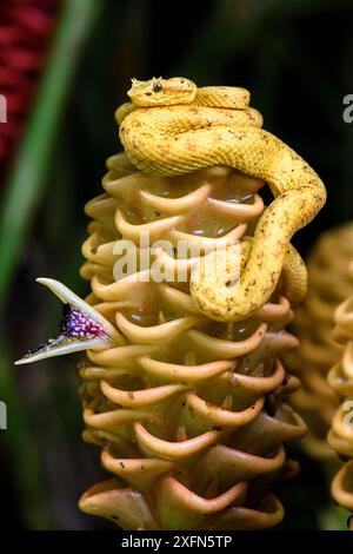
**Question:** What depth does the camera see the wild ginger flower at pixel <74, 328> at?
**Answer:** 524 mm

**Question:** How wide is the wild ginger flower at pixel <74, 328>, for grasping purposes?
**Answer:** 27 mm

